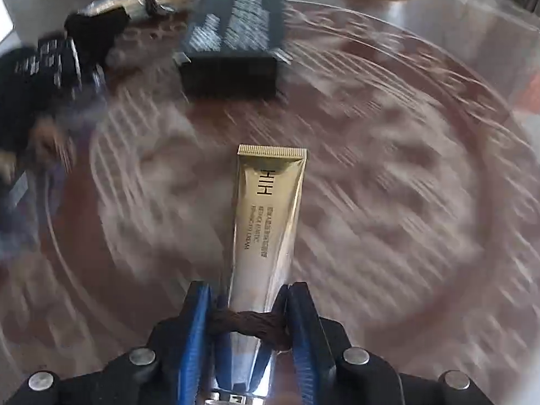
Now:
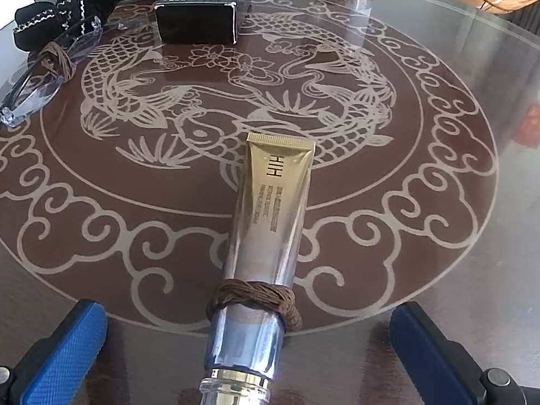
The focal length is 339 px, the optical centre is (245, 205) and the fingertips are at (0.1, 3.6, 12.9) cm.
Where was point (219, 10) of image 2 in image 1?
[262, 62]
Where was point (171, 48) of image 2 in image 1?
[199, 108]
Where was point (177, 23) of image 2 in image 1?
[202, 71]
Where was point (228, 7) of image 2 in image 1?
[273, 57]
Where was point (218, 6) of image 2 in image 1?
[262, 58]
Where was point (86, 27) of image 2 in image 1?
[84, 80]
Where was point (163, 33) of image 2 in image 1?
[186, 86]
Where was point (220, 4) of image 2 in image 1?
[264, 54]
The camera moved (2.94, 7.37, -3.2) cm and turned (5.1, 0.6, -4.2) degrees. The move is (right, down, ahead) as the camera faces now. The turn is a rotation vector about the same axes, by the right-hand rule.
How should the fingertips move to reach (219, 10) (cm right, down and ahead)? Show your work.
Match in image 1: (262, 62)
Lens distortion: too large to triangulate
Depth by eye ≈ 20.4 cm
Right of the camera ≈ -1.8 cm
Down from the camera ≈ -13.3 cm
From the fingertips = (right, down, depth) - fingertips = (-1.8, -13.3, 20.4) - (0.1, 3.6, 12.9) = (-1.9, -16.9, 7.5) cm
Would closing now pinch that exact spot? no
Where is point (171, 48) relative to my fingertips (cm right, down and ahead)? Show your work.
Match in image 1: (199, 108)
Lens distortion: too large to triangulate
Depth by eye ≈ 22.7 cm
Right of the camera ≈ -5.5 cm
Down from the camera ≈ -11.6 cm
From the fingertips = (right, down, depth) - fingertips = (-5.5, -11.6, 22.7) - (0.1, 3.6, 12.9) = (-5.6, -15.2, 9.8) cm
Would closing now pinch that exact spot? no
